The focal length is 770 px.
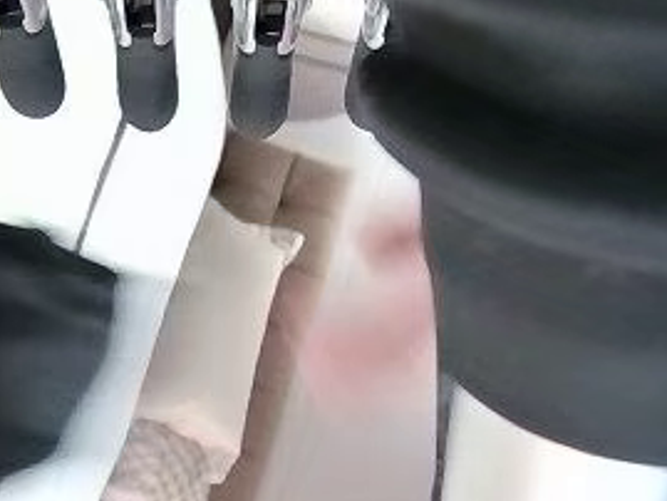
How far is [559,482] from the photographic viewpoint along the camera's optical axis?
0.251ft

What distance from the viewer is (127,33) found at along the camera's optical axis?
0.542 ft

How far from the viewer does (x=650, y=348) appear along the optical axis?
0.217 ft

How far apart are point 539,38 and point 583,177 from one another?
1.0 centimetres

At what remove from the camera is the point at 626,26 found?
55mm

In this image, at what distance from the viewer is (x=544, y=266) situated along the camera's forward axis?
6.7 cm

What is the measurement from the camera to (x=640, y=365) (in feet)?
0.220

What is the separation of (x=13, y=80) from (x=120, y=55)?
0.025 metres

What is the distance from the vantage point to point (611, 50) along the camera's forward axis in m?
0.057

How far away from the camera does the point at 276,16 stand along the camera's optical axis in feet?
0.526

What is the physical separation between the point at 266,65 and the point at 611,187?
0.119 metres

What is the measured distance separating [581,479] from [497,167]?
3.1 cm

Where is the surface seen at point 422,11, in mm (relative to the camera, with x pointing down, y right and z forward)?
(-19, 7, 66)

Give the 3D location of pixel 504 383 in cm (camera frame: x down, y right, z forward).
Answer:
(1.2, 1.5, 7.4)

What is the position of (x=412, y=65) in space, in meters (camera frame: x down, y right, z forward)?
(-0.015, 0.007, 0.069)

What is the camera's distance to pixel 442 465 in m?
0.089
